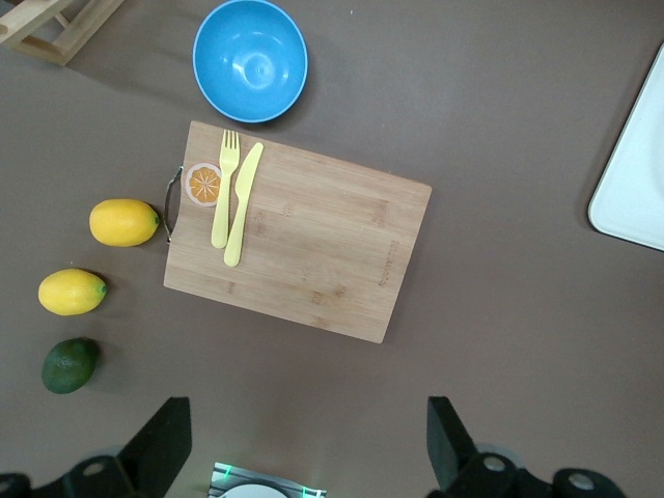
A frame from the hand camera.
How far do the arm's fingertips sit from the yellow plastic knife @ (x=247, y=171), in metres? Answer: It measures 0.420 metres.
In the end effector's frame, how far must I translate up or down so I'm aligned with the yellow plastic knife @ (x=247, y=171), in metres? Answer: Move 0.137 metres up.
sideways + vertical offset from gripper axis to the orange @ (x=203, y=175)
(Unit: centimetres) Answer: It's 16.6 centimetres to the left and 13.2 centimetres up.
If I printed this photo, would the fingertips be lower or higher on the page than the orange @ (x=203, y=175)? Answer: The fingertips are lower in the photo.
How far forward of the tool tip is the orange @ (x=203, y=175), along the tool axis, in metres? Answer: Roughly 0.384 metres.
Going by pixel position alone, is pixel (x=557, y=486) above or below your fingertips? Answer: Pixel (x=557, y=486) appears below the fingertips in the image.
